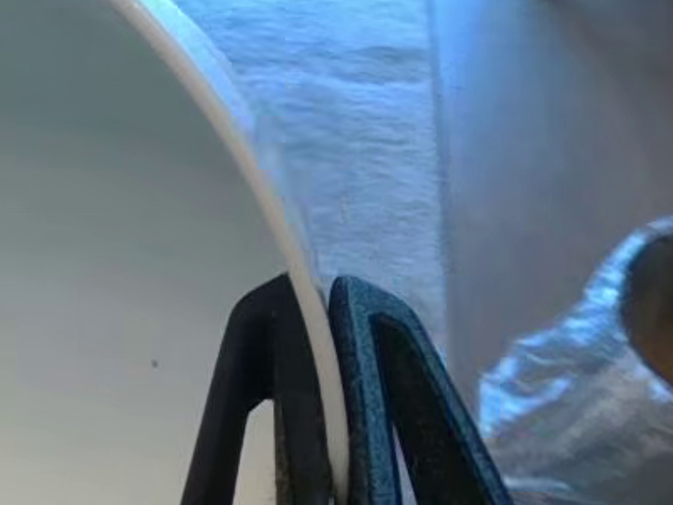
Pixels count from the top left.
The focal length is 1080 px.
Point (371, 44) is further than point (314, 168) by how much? Around 0.20 m deeper.
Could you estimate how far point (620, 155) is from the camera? I'd estimate 1.35 m.
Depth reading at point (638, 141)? I'd estimate 1.38 m.
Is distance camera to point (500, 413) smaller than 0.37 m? Nope
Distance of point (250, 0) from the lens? I'd say 1.51 m.
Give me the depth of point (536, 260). The depth is 1.20 m.
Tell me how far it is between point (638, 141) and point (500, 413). roughly 0.75 m
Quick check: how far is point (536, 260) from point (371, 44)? About 0.42 m, straight-line.
